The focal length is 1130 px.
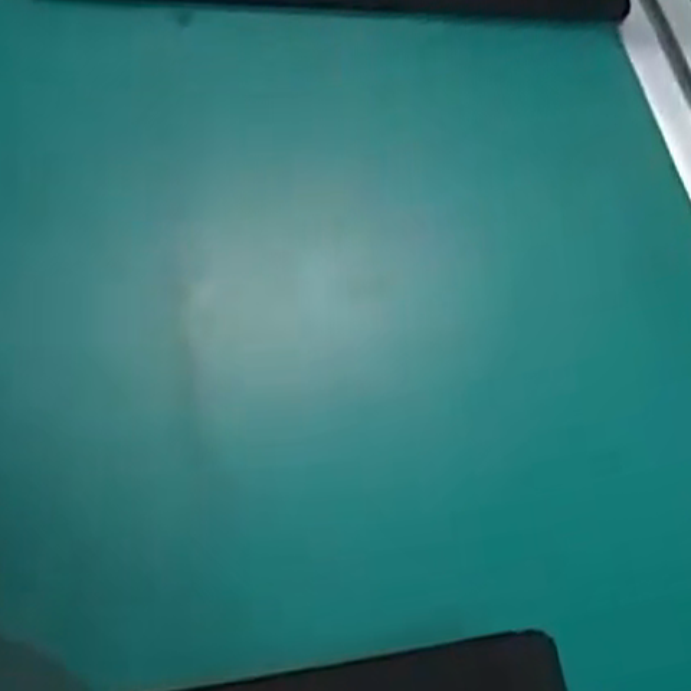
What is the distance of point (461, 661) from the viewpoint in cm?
26.3

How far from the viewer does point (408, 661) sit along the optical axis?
26.4 cm

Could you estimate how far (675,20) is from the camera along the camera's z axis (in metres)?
0.487

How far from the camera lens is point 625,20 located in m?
0.476
